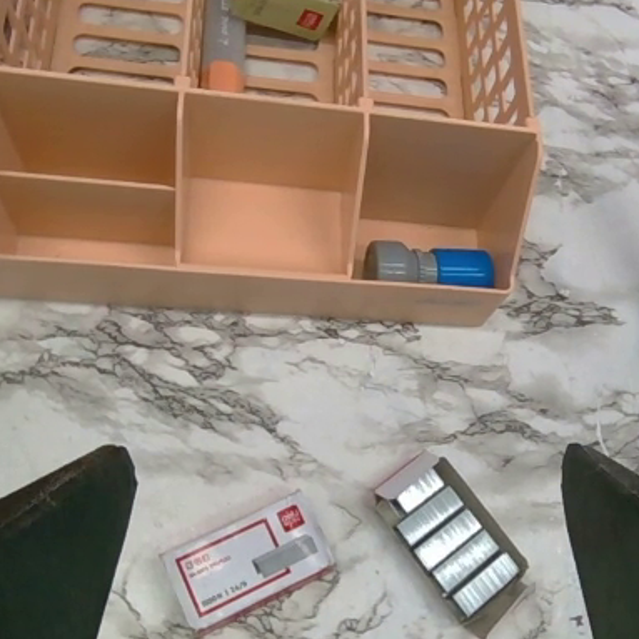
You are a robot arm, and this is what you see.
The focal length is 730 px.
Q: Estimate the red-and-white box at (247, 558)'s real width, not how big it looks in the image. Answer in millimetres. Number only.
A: 37
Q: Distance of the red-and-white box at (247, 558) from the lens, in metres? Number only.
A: 0.316
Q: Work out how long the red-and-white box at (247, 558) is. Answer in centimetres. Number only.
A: 6.7
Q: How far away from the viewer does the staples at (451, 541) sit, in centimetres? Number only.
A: 34.4
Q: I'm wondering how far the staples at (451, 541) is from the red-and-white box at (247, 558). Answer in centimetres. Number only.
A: 9.6
